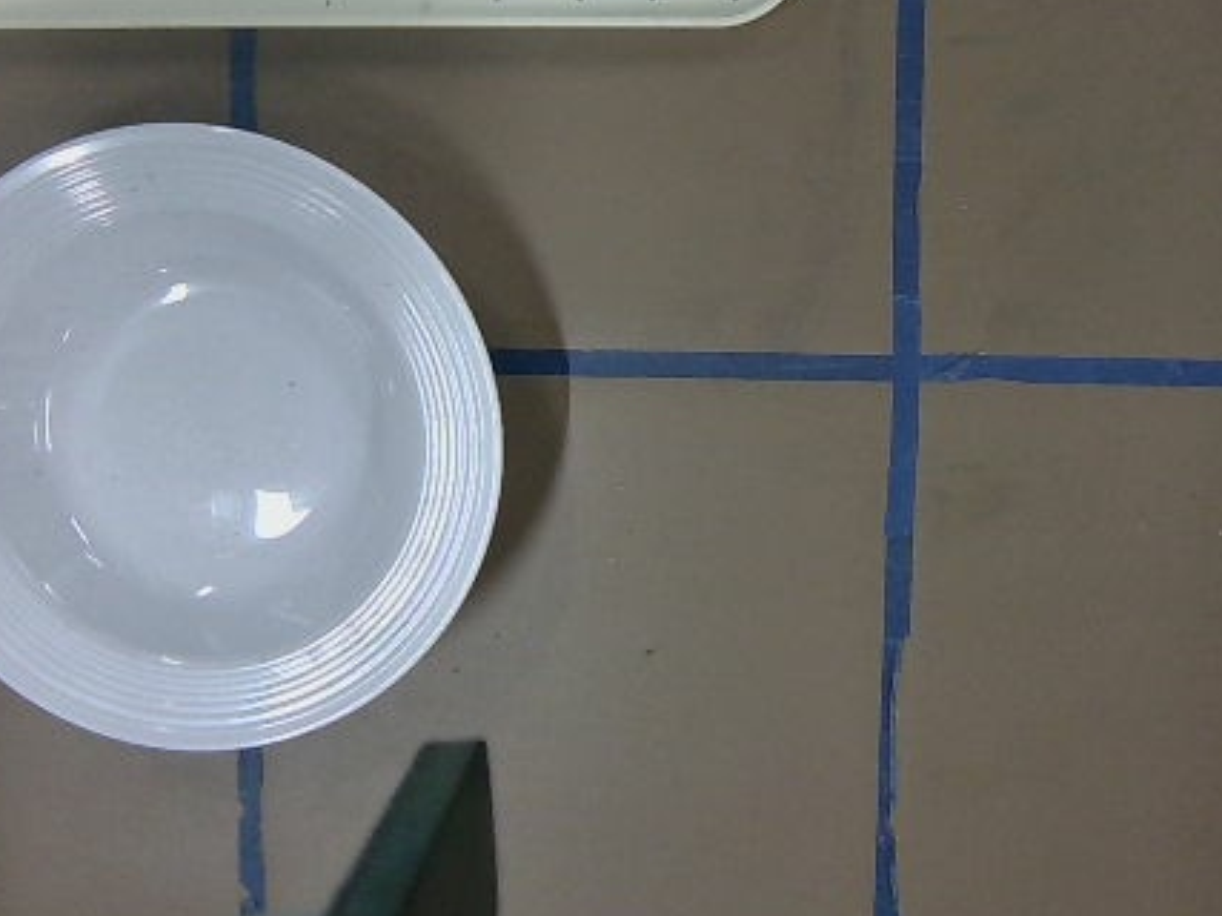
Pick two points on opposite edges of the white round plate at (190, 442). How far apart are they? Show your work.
Actual size ≈ 22.2 cm
Opposite edges: (188, 127), (188, 748)
Size in the image = 748 − 127 = 621 px
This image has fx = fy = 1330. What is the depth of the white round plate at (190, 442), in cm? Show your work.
Depth = focal length × actual size / size in the image = 1330 × 22.2 / 621 = 47.5 cm
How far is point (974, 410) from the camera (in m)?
0.494
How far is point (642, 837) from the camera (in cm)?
51.1
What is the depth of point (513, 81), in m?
0.486
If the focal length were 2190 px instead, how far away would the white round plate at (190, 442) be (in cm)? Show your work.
Depth = focal length × actual size / size in the image = 2190 × 22.2 / 621 = 78.3 cm
